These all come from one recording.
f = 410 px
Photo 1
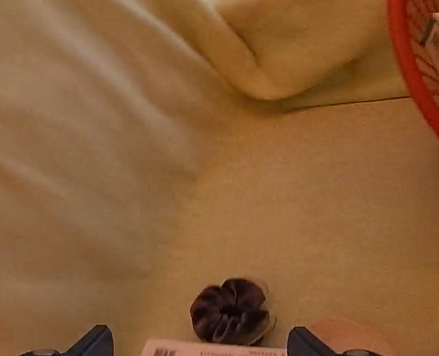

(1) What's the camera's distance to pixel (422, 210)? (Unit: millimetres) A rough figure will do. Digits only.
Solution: 297
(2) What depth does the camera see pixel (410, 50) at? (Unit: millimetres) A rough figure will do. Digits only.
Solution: 222
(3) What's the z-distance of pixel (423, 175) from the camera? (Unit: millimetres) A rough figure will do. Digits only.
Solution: 324
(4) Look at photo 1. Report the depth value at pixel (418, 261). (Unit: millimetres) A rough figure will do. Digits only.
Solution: 265
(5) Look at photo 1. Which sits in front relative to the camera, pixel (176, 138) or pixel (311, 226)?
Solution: pixel (311, 226)
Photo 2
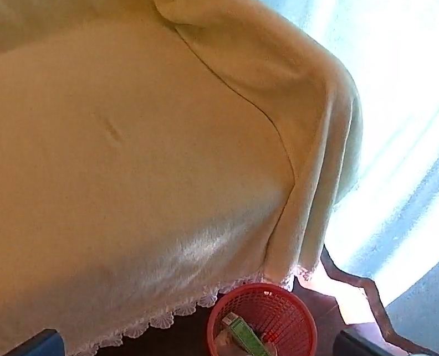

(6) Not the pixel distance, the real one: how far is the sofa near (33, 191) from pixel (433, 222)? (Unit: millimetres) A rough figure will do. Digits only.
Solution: 702
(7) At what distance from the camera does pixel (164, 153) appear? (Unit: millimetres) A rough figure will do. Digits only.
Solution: 608
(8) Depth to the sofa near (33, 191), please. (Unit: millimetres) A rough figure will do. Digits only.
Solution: 530
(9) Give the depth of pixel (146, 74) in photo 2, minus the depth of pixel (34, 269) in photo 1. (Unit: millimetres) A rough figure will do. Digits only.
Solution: 453
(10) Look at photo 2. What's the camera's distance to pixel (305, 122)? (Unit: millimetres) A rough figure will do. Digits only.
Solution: 617
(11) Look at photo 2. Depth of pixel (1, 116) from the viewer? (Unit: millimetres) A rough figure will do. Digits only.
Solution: 626
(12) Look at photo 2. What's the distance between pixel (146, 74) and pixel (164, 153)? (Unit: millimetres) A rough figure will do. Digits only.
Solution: 204
